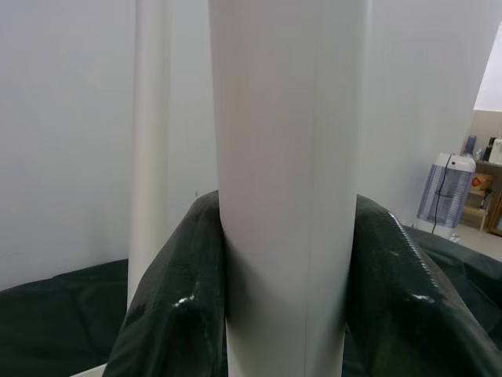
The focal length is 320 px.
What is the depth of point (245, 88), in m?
0.06
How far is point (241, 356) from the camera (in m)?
0.08
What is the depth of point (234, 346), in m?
0.08
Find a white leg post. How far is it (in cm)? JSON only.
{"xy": [288, 56], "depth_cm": 5.9}
